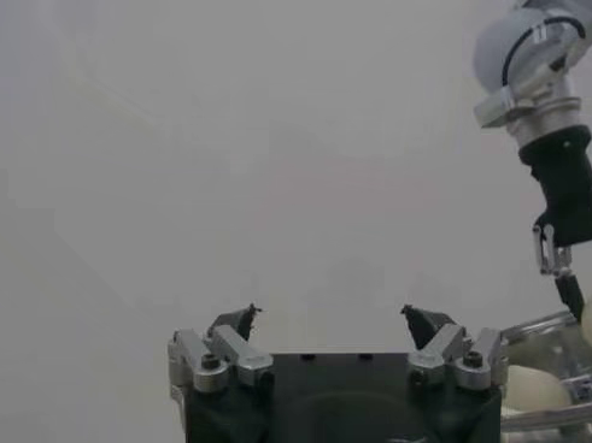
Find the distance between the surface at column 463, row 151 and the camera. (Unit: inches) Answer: Approximately 28.1 inches.
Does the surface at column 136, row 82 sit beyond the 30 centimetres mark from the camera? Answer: Yes.
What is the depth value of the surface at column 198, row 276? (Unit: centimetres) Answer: Approximately 61.9 centimetres.
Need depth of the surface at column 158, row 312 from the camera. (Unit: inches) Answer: Approximately 23.8 inches.
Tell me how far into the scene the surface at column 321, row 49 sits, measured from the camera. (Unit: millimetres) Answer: Approximately 709 millimetres.
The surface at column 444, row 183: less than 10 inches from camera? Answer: No.
